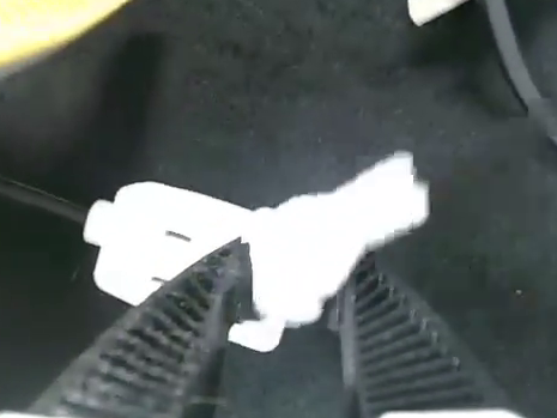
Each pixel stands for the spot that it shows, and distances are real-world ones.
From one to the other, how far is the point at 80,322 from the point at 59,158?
0.160 ft

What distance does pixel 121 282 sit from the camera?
0.148m

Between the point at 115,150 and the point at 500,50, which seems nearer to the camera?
the point at 500,50

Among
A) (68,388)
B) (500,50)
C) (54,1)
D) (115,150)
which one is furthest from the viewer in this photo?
(115,150)

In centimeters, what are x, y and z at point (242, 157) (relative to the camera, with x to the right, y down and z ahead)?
(-1.0, -1.4, 15.1)

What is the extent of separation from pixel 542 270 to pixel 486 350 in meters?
0.026

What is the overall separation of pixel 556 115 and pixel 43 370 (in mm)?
162

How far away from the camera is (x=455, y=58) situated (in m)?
0.139

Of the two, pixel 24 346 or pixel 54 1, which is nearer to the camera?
pixel 54 1

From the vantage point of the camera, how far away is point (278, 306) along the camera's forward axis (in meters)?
0.121

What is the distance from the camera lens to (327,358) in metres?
0.155

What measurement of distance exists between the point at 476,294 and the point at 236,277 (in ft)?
0.227

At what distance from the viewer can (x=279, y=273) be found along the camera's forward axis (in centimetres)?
12.0

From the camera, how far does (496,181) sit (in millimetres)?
142

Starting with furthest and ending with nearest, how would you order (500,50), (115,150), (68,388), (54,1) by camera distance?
1. (115,150)
2. (500,50)
3. (54,1)
4. (68,388)

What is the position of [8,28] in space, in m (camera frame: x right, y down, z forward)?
(-0.051, -0.034, 0.104)

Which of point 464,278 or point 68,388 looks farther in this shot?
point 464,278

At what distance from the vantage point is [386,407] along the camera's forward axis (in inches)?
3.24

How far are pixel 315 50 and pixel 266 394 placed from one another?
9.8cm

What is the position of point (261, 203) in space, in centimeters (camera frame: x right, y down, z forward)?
(-0.5, -0.2, 15.2)

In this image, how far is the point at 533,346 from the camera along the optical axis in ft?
0.480

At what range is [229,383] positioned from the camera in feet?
0.525

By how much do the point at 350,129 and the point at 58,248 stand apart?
92 mm
